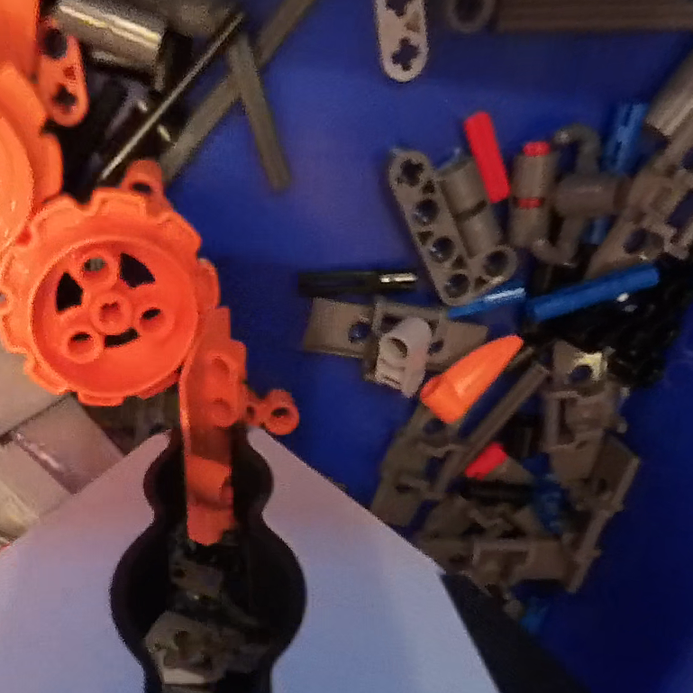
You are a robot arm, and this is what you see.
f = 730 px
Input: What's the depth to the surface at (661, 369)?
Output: 169 millimetres
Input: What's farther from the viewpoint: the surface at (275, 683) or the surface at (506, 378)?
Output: The surface at (506, 378)
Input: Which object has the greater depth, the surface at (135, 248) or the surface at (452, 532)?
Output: The surface at (452, 532)
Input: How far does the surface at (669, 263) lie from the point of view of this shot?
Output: 165 millimetres
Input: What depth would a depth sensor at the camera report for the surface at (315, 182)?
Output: 150 millimetres
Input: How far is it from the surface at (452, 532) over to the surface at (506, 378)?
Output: 39 millimetres
